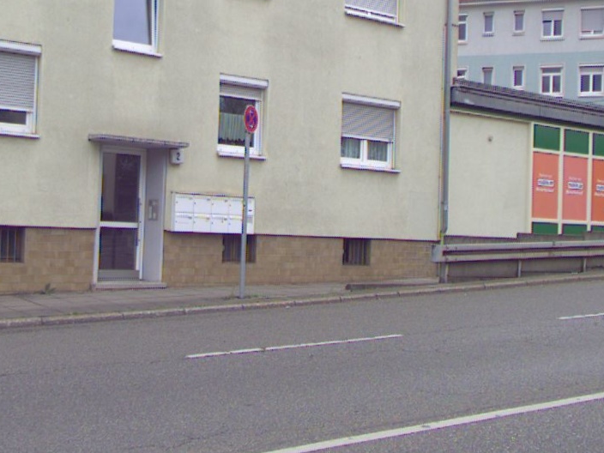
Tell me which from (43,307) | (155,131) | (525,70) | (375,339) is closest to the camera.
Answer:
(375,339)

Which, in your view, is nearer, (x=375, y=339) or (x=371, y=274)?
(x=375, y=339)

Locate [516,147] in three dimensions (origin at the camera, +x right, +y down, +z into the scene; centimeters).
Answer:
(490, -178, 2072)

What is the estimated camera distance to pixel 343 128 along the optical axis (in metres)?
17.2

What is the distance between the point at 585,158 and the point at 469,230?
6994mm

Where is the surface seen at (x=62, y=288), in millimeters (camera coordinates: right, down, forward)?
(-3653, 928, 12549)

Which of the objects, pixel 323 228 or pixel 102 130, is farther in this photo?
pixel 323 228

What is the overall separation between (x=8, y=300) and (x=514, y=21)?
49.2 metres

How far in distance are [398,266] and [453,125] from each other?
3371 millimetres

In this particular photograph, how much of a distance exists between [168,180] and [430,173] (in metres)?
6.60

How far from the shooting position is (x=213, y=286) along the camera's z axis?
13930mm

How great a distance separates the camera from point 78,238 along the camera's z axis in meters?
13.3

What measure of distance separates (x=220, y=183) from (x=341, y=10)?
173 inches

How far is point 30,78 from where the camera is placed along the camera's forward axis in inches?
501

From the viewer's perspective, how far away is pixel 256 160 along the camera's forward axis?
51.3 feet

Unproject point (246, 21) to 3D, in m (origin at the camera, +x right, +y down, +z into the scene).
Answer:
(-1.03, -3.59, 15.38)

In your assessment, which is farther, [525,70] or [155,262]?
[525,70]

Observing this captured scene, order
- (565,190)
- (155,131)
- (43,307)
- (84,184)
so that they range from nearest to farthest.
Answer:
(43,307) < (84,184) < (155,131) < (565,190)

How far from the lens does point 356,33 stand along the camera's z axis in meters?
17.2

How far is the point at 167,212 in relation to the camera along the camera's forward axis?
14.3 m

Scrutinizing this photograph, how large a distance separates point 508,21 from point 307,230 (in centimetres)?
4285

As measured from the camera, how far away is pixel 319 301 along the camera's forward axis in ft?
42.8

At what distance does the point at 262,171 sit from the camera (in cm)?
1572
